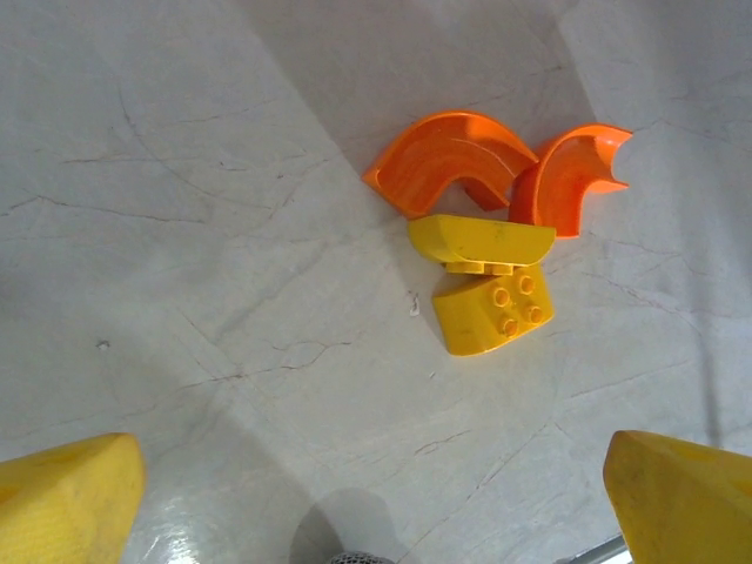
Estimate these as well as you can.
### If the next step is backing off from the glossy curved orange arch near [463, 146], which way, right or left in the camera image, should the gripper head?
left

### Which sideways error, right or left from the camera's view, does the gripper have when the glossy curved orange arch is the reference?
left

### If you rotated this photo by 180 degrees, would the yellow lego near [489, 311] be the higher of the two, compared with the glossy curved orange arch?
yes

